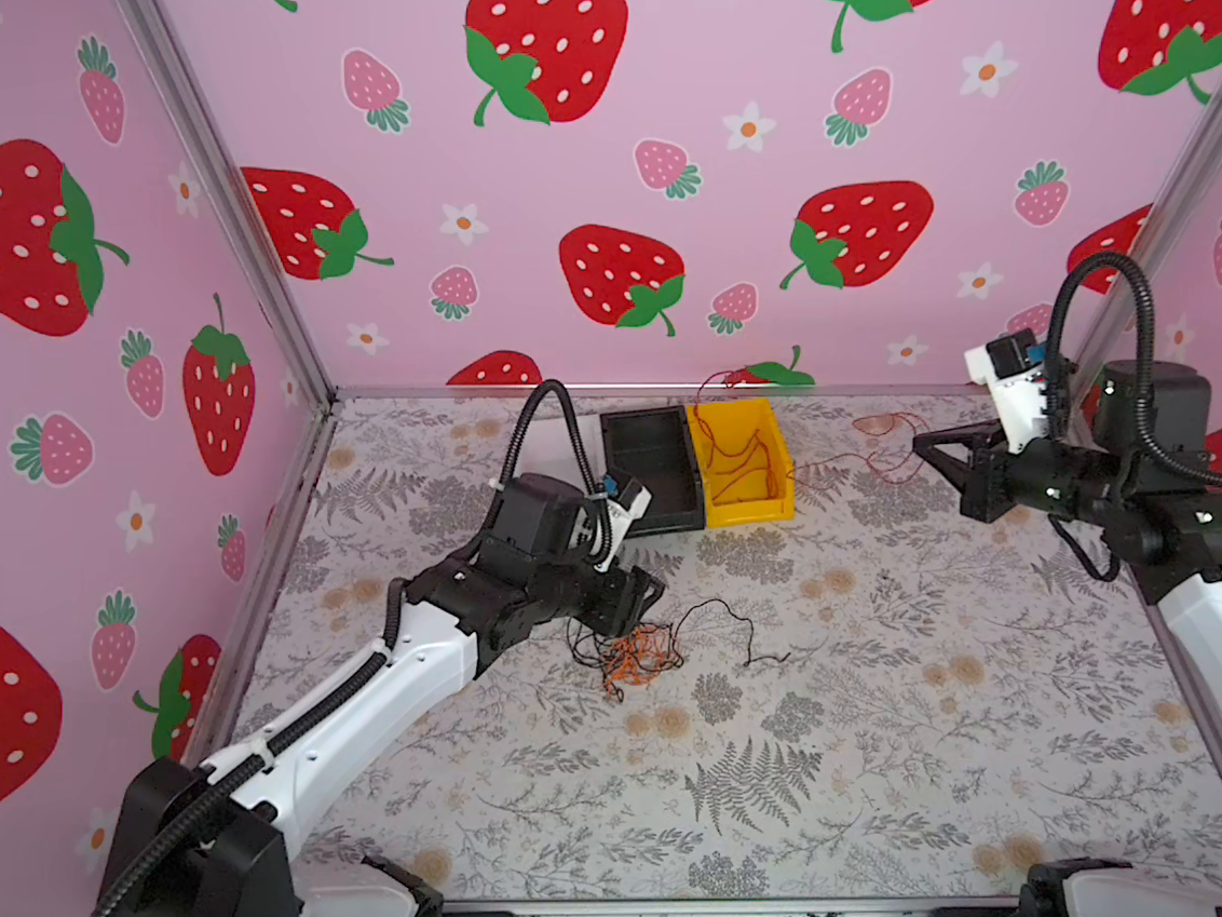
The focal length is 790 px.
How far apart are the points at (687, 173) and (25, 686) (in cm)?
87.3
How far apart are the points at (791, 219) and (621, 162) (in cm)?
23.9
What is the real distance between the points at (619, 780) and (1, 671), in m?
0.574
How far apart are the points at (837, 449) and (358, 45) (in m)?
0.800
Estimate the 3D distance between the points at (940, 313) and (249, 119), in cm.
95.3
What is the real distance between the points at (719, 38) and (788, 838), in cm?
87.0
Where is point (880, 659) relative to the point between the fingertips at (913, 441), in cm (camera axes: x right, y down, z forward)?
3.3, 25.6, 22.7
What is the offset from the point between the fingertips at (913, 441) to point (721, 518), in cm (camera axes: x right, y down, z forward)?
-15.1, 9.2, 31.0
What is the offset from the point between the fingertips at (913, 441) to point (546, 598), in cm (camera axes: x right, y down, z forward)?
-33.0, 13.6, -5.0
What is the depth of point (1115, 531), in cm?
53.8
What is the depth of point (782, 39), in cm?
87.9
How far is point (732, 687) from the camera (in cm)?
93.0
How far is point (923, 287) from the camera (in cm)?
112.8
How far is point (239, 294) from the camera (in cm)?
105.2
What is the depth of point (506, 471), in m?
0.638
